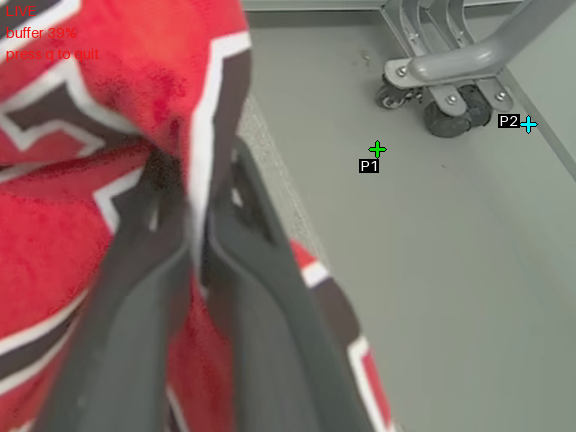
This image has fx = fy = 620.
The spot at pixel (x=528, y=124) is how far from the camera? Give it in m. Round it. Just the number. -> 0.89
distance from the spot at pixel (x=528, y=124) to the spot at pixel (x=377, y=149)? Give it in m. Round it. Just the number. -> 0.23
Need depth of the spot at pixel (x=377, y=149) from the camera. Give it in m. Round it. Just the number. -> 0.84
